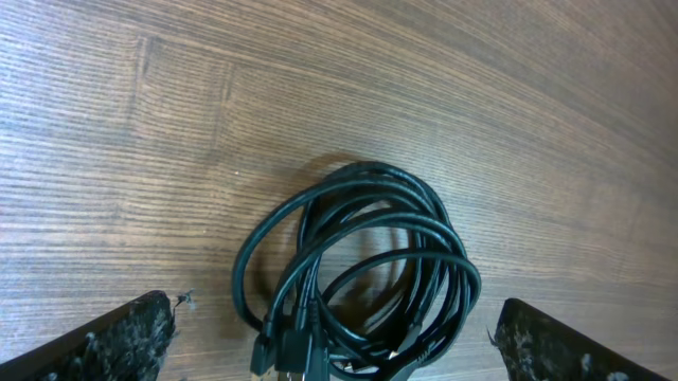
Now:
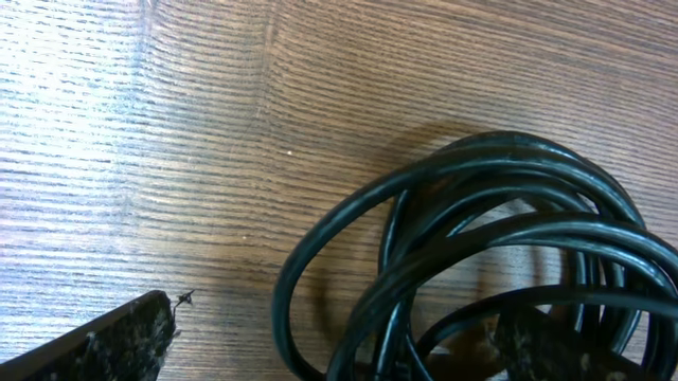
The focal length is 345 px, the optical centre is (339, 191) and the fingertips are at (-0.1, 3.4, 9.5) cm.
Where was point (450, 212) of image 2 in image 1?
[340, 210]
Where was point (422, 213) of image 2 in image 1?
[323, 211]
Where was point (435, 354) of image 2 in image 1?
[332, 305]
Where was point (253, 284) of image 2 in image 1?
[210, 264]
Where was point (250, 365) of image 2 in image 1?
[206, 323]
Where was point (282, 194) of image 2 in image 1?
[231, 200]
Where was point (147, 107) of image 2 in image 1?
[136, 141]
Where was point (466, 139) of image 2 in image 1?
[349, 165]
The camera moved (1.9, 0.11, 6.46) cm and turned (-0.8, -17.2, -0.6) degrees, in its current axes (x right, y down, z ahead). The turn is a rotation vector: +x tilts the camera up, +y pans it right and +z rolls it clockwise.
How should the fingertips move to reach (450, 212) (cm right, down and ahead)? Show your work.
Same point in image 1: (340, 210)
Lens distortion: small
Corrected for the turn = (340, 210) rotated by (0.8, 17.2, 0.6) degrees = (447, 206)
Disparity in y = 206 - 212 = -6 px, too small to triangulate
Estimated depth ≈ 9.9 cm
Right of the camera = (x - centre x) * depth / focal length = (450 - 339) * 9.9 / 345 = 3.2 cm
Down from the camera = (y - centre y) * depth / focal length = (212 - 191) * 9.9 / 345 = 0.6 cm
From the fingertips = (right, down, depth) - fingertips = (3.2, 0.6, 9.9) - (-0.1, 3.4, 9.5) = (3.3, -2.8, 0.4) cm
Between the fingers? no
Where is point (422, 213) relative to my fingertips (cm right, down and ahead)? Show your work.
Same point in image 1: (323, 211)
Lens distortion: small
Corrected for the turn = (323, 211) rotated by (0.8, 17.2, 0.6) degrees = (428, 207)
Disparity in x = 428 - 422 = 6 px, too small to triangulate
Estimated depth ≈ 10.3 cm
Right of the camera = (x - centre x) * depth / focal length = (422 - 339) * 10.3 / 345 = 2.5 cm
Down from the camera = (y - centre y) * depth / focal length = (213 - 191) * 10.3 / 345 = 0.7 cm
From the fingertips = (right, down, depth) - fingertips = (2.5, 0.7, 10.3) - (-0.1, 3.4, 9.5) = (2.6, -2.7, 0.8) cm
Between the fingers? no
